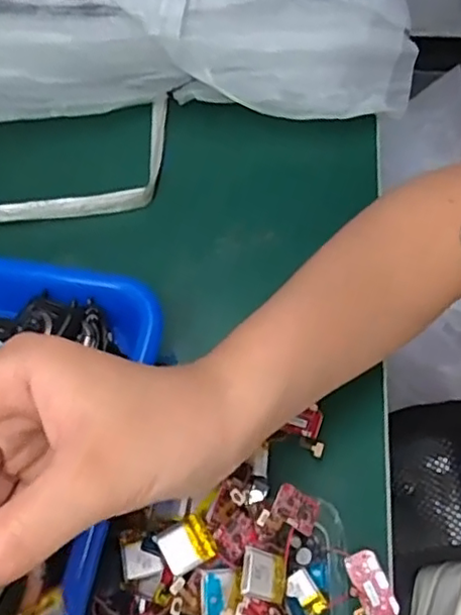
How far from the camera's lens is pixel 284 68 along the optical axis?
1.366 feet

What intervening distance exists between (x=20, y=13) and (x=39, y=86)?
4.4 centimetres

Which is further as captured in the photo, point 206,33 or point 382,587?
point 206,33

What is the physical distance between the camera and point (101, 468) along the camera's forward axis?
0.195 meters

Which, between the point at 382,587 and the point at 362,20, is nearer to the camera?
the point at 382,587

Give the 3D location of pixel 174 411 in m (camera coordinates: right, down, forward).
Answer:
(-0.019, 0.036, 0.219)

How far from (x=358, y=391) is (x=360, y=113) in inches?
7.87

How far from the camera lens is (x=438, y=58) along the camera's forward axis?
1210 millimetres

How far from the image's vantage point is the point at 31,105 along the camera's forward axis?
416mm

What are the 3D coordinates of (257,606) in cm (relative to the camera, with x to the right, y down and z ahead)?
(1.2, 12.1, 25.5)

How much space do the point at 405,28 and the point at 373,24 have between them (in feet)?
0.099

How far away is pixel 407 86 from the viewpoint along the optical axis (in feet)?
1.399

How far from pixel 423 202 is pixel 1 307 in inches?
9.16

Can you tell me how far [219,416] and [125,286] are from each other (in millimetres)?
129

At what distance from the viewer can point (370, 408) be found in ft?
1.066

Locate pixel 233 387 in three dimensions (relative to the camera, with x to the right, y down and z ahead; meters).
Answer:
(0.002, 0.029, 0.229)

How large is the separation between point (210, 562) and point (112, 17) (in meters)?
0.326

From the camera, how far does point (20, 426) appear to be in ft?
0.711

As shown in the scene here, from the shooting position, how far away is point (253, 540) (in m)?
0.271

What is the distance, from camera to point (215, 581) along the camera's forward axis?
256 millimetres
